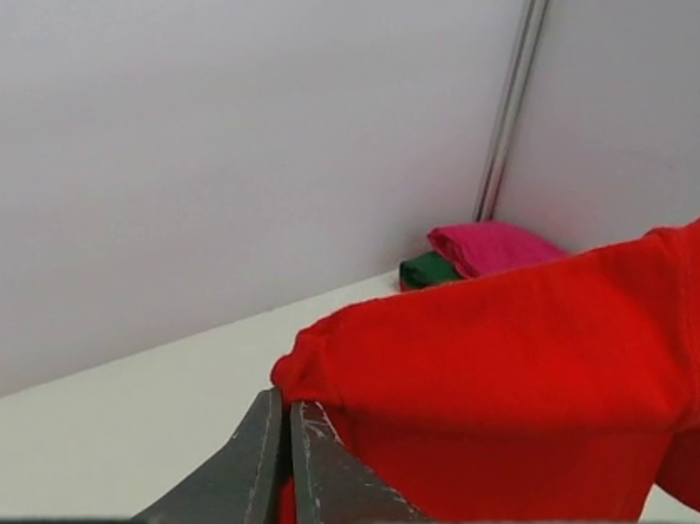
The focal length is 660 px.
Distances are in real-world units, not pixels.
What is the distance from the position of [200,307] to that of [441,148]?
0.467m

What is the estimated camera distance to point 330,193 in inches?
39.82

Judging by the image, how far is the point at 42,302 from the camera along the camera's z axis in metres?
0.810

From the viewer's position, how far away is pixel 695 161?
92.3 cm

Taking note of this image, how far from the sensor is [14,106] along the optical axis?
0.680 m

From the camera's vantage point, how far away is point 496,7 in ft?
3.348

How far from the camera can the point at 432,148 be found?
1.094 meters

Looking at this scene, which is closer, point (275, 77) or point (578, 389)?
point (578, 389)

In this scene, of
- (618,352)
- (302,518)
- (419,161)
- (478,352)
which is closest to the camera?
(302,518)

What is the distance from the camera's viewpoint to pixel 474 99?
3.596 feet

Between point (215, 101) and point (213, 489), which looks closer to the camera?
point (213, 489)

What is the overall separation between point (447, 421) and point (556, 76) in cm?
100.2

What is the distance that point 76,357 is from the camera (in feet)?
2.889

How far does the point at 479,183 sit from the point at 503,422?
42.18 inches

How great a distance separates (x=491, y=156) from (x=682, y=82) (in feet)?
1.101

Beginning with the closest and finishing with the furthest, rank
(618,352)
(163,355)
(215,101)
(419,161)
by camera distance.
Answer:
1. (618,352)
2. (215,101)
3. (163,355)
4. (419,161)

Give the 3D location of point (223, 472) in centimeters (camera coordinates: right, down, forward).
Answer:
(-1.8, 3.0, 9.1)

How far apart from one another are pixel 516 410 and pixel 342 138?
0.827 m

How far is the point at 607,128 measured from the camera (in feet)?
3.342

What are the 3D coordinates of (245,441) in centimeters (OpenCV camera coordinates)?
(-1.7, 3.0, 10.6)

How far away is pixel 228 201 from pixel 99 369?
0.304 metres

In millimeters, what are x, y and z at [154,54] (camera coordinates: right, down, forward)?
(-220, -232, 746)

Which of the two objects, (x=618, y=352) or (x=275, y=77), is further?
(x=275, y=77)
